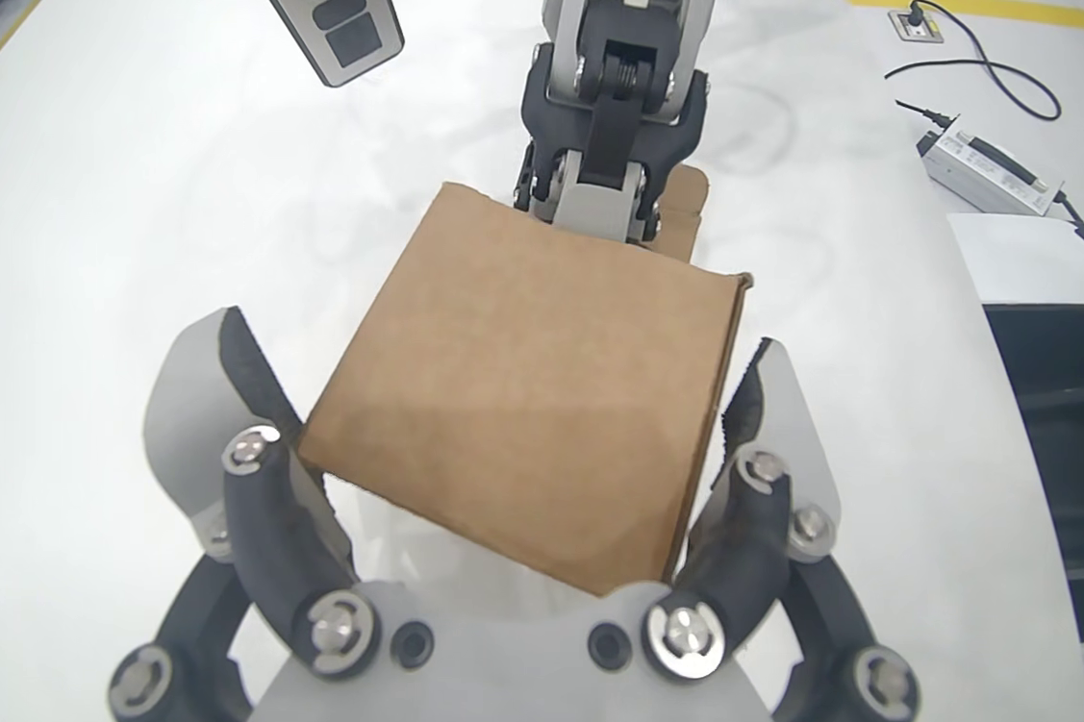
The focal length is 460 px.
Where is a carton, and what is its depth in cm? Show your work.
Position in the image: (525, 403)
Opposite edges: (354, 335), (707, 446)
Span in the image = √((707 - 354)² + (446 - 335)²) = 370 px
Real span ≈ 8.2 cm
Depth = focal length × real span / span in the image = 460 × 8.2 / 370 = 10.2 cm
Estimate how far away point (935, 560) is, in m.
0.153
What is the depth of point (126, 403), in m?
0.185
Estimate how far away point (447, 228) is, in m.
0.122
